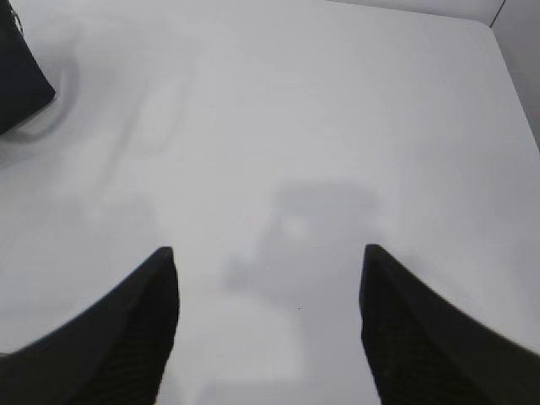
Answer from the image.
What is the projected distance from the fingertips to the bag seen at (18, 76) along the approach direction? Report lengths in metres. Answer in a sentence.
Looking down the gripper's axis, the fingertips are behind the bag seen at (18, 76) by 0.335 m.
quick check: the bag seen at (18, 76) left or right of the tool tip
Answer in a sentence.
The side of the gripper that the bag seen at (18, 76) is on is the left.
